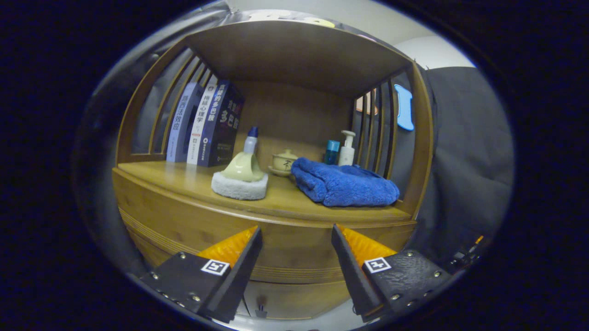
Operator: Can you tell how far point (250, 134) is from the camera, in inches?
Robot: Along the camera's viewing axis, point (250, 134) is 15.1 inches out.
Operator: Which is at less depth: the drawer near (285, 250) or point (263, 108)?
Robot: In the depth comparison of the drawer near (285, 250) and point (263, 108), the closer one is the drawer near (285, 250).
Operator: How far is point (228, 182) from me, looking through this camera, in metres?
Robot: The camera is separated from point (228, 182) by 0.161 metres.
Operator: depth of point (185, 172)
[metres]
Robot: Point (185, 172) is at a depth of 0.218 metres.
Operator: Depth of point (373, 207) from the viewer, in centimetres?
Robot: Point (373, 207) is at a depth of 21.2 centimetres.
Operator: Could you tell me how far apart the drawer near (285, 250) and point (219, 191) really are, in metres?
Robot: The distance of the drawer near (285, 250) from point (219, 191) is about 0.108 metres.
